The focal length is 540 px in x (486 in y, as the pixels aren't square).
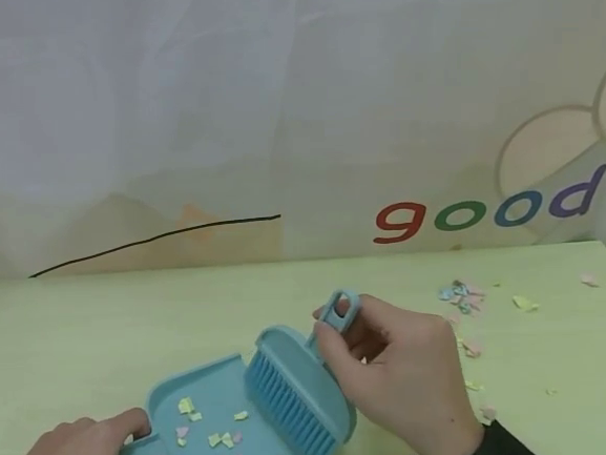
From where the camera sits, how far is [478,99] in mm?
577

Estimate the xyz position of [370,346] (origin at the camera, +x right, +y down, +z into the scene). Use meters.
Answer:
(0.050, 0.101, 0.435)

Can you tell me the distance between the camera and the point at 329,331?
0.417 m

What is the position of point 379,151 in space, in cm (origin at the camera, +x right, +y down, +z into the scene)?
(7.7, -8.8, 59.9)

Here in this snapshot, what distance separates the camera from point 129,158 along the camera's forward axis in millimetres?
537

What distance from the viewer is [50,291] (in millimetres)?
638

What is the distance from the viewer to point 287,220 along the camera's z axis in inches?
25.62

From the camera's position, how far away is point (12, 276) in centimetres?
65.0

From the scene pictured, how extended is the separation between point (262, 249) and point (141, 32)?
0.331m

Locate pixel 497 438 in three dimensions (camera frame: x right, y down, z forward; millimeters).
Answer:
(124, 154, 390)

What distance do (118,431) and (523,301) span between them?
47.2cm

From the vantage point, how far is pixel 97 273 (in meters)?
0.665

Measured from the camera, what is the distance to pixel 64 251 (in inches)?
24.38

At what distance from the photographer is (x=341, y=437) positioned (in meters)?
0.440

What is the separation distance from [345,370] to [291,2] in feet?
1.094
